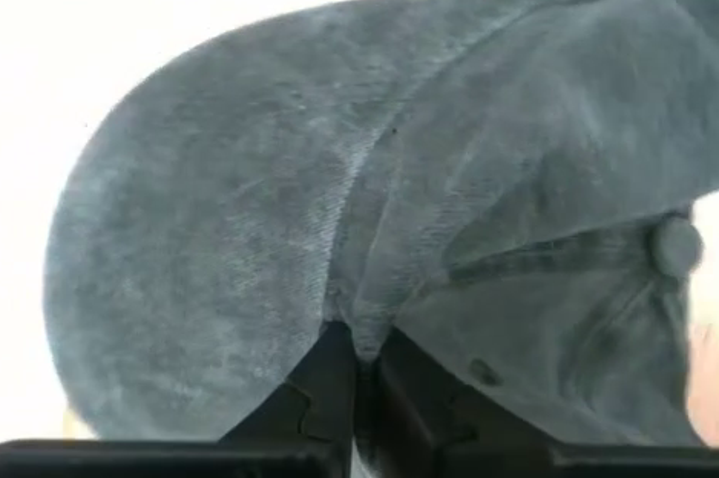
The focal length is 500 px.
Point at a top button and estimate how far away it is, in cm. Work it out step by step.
Pixel: (678, 242)
Opposite edges: (677, 218), (677, 278)
Size in the image = 278 - 218 = 60 px
Actual size: about 1.7 cm
Depth = focal length * actual size / size in the image = 500 * 1.7 / 60 = 14.2 cm
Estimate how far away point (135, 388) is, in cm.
13.4
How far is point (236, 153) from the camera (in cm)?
12.5
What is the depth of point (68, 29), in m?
0.149
